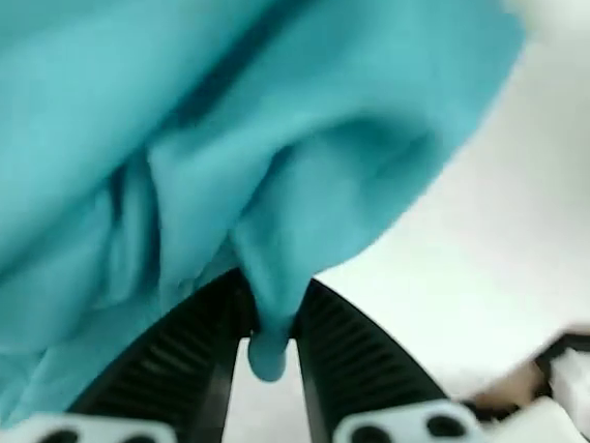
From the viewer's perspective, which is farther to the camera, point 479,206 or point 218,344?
point 479,206

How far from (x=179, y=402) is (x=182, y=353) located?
13 millimetres

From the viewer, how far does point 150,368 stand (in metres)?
0.09

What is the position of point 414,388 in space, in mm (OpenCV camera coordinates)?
(22, 31, 87)

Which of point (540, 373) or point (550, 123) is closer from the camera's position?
point (550, 123)

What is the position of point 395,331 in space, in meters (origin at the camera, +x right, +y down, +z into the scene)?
(0.040, 0.044, 0.189)

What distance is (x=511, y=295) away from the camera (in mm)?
182

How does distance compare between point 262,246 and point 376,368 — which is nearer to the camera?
point 376,368

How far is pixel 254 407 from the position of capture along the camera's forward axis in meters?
0.20

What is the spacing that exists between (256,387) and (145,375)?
11.5 cm

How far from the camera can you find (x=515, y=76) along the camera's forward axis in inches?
5.38

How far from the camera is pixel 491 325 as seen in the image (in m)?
0.19

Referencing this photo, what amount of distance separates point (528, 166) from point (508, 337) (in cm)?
7.8

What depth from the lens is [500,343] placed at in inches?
7.66

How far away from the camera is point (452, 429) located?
78 mm

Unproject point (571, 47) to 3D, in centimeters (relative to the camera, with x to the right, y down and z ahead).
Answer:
(7.9, -5.0, 13.3)

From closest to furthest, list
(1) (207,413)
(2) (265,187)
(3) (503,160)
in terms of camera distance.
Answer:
(1) (207,413) < (2) (265,187) < (3) (503,160)

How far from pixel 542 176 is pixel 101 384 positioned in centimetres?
14.3

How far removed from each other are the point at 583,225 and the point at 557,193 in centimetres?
1.9

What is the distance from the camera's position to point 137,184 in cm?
11.6

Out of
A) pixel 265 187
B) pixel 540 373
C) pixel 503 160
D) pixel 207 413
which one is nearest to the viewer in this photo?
pixel 207 413

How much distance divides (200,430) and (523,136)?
0.412ft

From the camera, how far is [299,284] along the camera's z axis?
0.398ft
